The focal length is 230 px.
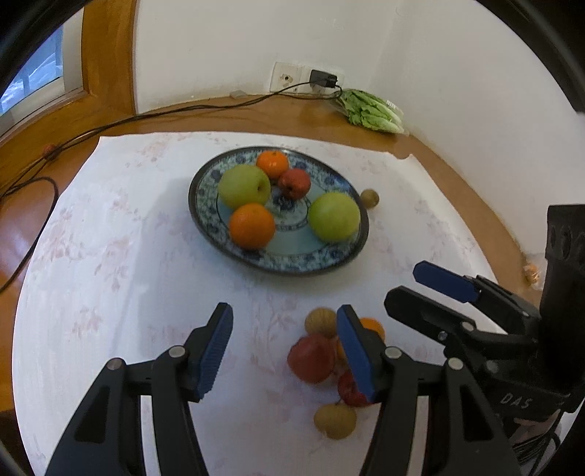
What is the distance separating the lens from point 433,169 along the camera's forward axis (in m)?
0.442

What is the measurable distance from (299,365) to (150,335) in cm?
10.2

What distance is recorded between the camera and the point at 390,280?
20.1cm

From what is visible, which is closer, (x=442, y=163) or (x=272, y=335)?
(x=272, y=335)

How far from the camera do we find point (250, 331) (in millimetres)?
147

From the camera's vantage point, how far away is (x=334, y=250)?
19.4 cm

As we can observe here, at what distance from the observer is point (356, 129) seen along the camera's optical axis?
0.441 metres

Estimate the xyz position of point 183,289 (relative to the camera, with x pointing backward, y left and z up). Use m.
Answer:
(-0.152, 0.073, -0.029)

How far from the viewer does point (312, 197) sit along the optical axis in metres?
0.236

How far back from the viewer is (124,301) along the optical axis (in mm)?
133

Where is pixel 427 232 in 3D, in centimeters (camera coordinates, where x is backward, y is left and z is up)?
(-26.1, -19.7, 2.4)

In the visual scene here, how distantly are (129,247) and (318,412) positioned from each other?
188 millimetres

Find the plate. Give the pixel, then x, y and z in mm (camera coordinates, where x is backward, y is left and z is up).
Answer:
[205, 205], at (-189, 70, 40)

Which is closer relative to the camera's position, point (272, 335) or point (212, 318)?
point (212, 318)

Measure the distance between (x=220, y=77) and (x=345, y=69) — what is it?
1.329ft

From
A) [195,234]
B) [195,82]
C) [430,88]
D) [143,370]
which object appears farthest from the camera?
[430,88]

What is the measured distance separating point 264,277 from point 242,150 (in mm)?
156

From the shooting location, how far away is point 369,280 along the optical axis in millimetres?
195
